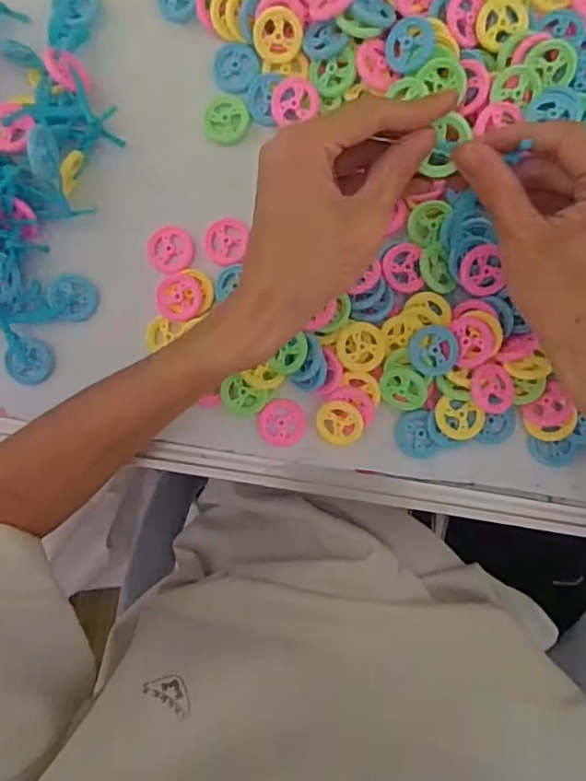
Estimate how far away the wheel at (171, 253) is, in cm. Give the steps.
Edges: (170, 226), (170, 274)
Real span ≈ 3.1 cm
Apparent span = 274 - 226 = 48 px
Focal length ≈ 580 px
Distance = focal length · real span / apparent span = 580 · 3.1 / 48 = 37.5 cm
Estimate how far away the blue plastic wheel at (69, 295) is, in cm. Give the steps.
Edges: (46, 298), (99, 298)
Real span ≈ 3.4 cm
Apparent span = 99 - 46 = 53 px
Distance = focal length · real span / apparent span = 580 · 3.4 / 53 = 37.2 cm
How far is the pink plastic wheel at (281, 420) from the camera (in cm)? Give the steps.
Edges: (257, 423), (306, 423)
Real span ≈ 3.1 cm
Apparent span = 306 - 257 = 49 px
Distance = focal length · real span / apparent span = 580 · 3.1 / 49 = 36.7 cm
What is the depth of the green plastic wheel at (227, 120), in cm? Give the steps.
Edges: (226, 94), (226, 146)
Real span ≈ 3.3 cm
Apparent span = 146 - 94 = 52 px
Distance = focal length · real span / apparent span = 580 · 3.3 / 52 = 36.8 cm
